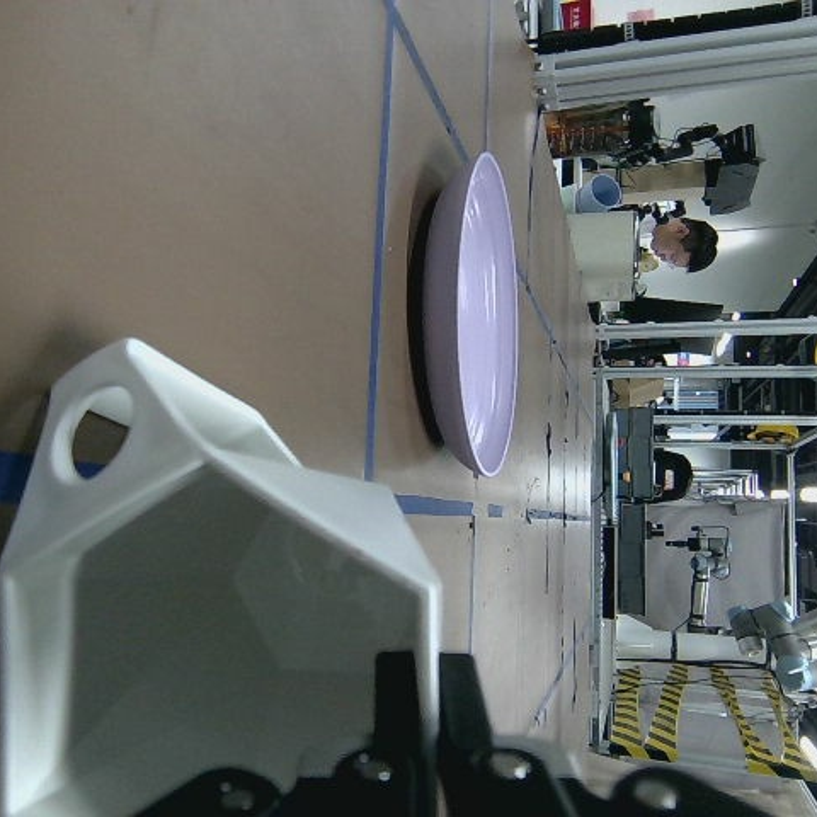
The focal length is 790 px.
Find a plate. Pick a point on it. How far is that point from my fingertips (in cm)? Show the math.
Where the fingertips would meet: at (429, 694), depth ≈ 16.0 cm
Plate: at (479, 307), depth ≈ 55.1 cm
Forward = object depth - fingertip depth = 55.1 - 16.0 = 39.1 cm
Right of the fingertips ≈ 6.3 cm
Down from the fingertips ≈ -12.9 cm
Total distance = sqrt(forward^2 + right^2 + down^2) = sqrt(39.1^2 + 6.3^2 + (-12.9)^2) = 41.7 cm
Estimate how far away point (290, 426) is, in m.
0.275
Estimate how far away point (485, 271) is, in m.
0.558
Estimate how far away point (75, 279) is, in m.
0.171
